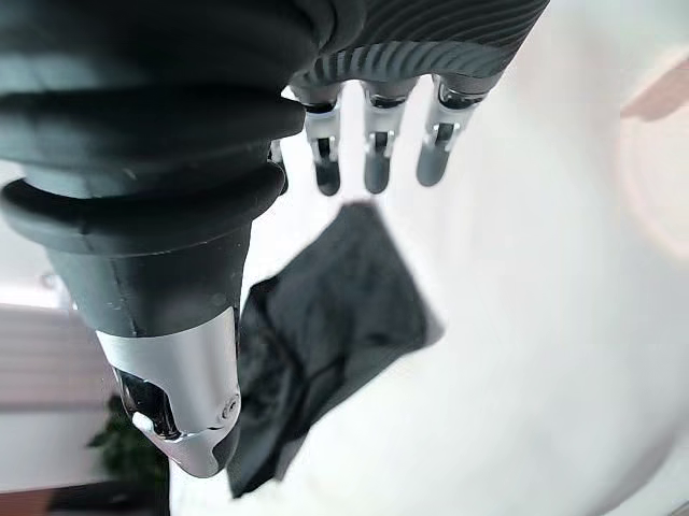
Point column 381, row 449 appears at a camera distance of 31.4 cm.
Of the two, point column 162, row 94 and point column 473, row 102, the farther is point column 473, row 102.
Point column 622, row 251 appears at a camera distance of 20.4 cm.
